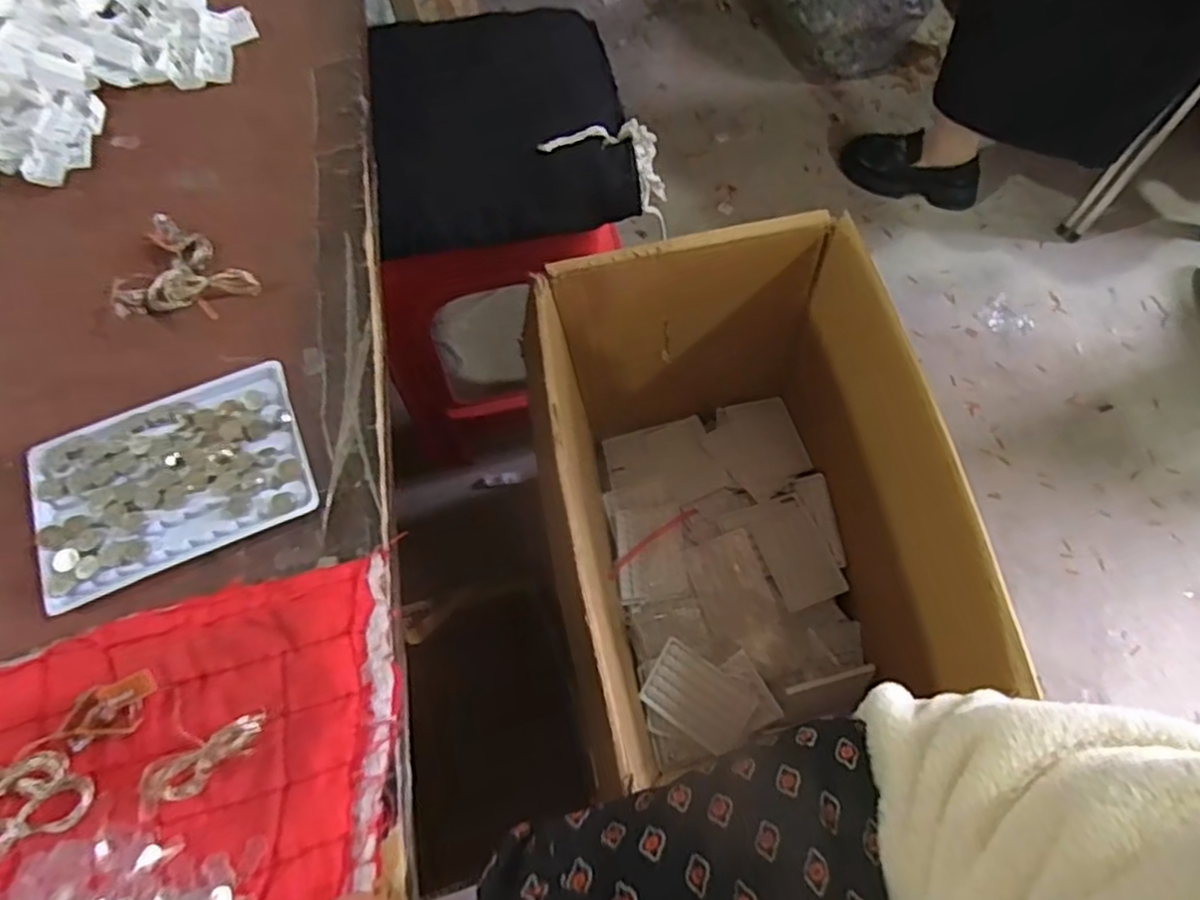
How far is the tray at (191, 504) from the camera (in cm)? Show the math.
Edge pixels: (34, 535), (301, 435)
Actual size: about 14.8 cm
Size in pixels = sqrt((301 - 34)^2 + (535 - 435)^2) = 285 px
Focal length: about 710 px
Distance = focal length * actual size / size in pixels = 710 * 14.8 / 285 = 36.9 cm
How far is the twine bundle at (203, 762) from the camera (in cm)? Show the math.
Edge pixels: (139, 793), (265, 727)
Actual size: about 6.1 cm
Size in pixels = sqrt((265 - 139)^2 + (793 - 727)^2) = 142 px
Distance = focal length * actual size / size in pixels = 710 * 6.1 / 142 = 30.5 cm
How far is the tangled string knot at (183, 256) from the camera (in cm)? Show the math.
Edge pixels: (110, 288), (262, 288)
Actual size: about 8.9 cm
Size in pixels = 262 - 110 = 152 px
Distance = focal length * actual size / size in pixels = 710 * 8.9 / 152 = 41.6 cm
